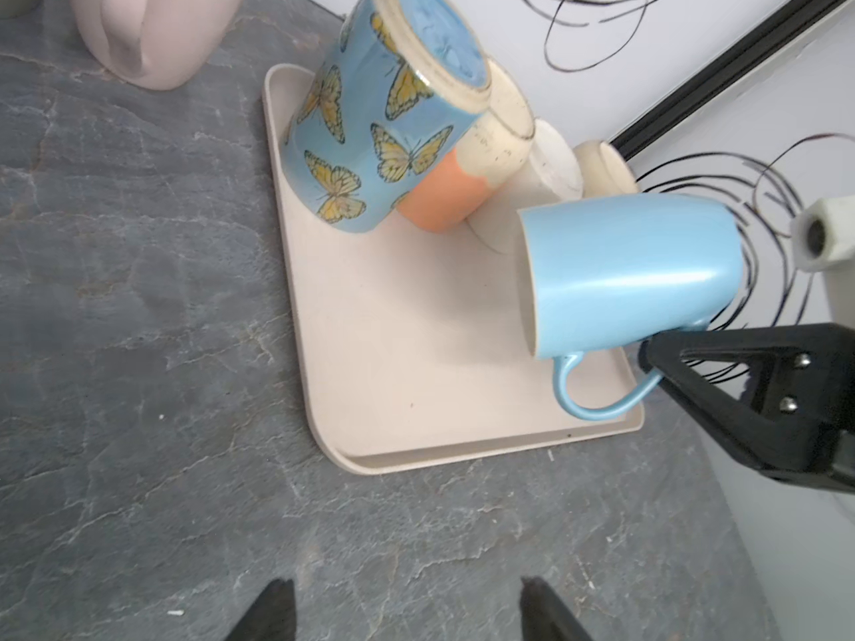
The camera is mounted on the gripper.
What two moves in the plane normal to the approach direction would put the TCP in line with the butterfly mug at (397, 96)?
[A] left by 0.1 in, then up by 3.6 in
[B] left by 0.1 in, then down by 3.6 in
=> [A]
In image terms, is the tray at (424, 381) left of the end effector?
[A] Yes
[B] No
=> [B]
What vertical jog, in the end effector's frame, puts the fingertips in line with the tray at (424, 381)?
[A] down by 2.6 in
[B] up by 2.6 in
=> [A]
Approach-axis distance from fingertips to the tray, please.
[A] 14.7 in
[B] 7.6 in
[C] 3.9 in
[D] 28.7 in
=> [B]
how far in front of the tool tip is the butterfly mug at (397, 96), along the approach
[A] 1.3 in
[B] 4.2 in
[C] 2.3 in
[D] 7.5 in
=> [D]
